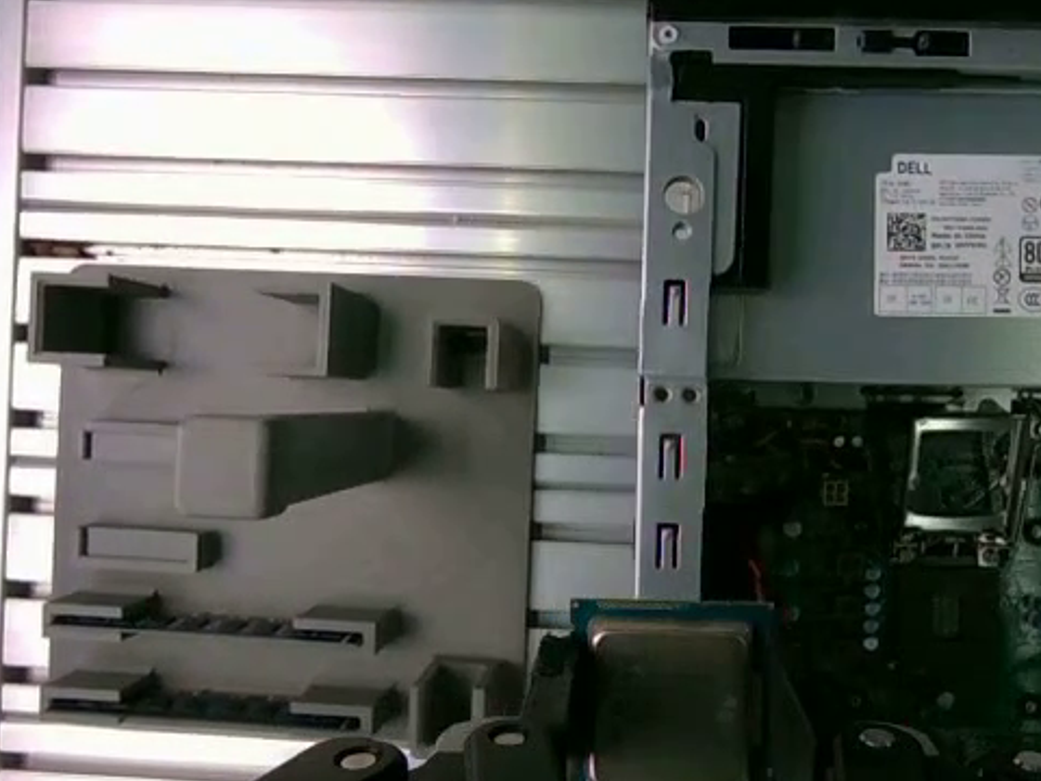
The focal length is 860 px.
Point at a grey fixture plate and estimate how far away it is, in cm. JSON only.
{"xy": [276, 497], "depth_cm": 25.3}
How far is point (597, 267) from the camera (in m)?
0.39
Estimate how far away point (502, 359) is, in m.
0.35
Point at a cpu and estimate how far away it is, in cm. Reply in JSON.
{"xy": [666, 701], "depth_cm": 15.8}
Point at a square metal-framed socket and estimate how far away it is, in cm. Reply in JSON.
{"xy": [968, 474], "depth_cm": 36.4}
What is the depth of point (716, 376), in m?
0.23
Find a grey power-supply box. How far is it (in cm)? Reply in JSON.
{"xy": [972, 235], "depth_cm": 22.5}
